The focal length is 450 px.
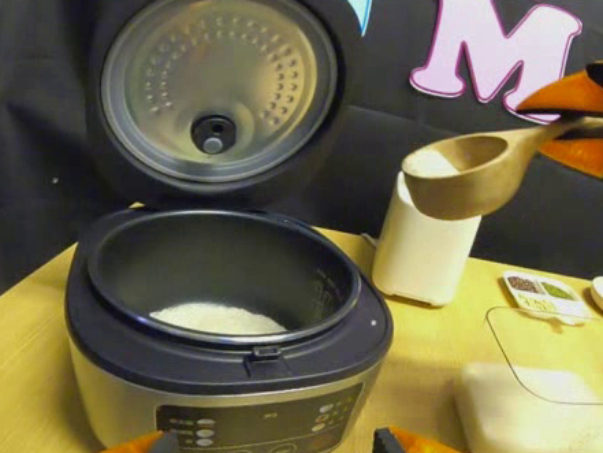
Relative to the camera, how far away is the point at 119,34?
0.959ft

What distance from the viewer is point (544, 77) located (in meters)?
0.761

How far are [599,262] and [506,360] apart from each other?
0.583 m

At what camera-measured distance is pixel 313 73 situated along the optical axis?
367 millimetres

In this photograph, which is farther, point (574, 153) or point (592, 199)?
point (592, 199)

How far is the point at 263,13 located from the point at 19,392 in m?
0.429

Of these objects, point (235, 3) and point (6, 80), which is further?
point (6, 80)

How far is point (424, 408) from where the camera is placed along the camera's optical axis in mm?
402

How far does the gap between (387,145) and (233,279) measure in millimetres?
506

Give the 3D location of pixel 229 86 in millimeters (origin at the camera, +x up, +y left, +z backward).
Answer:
(140, 63, -365)

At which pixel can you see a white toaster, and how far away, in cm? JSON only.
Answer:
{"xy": [421, 255], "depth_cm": 58.6}

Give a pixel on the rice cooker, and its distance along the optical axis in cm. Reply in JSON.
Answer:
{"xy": [227, 341], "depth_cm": 23.6}

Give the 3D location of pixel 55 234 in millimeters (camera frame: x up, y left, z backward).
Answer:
(-17, 540, -854)

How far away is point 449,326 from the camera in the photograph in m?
0.569

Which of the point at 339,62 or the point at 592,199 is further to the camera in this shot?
the point at 592,199

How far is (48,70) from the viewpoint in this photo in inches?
29.42

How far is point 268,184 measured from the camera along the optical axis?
415mm

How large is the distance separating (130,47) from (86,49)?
1.927ft

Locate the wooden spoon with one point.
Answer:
(476, 174)

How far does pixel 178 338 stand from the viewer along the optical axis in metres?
0.234
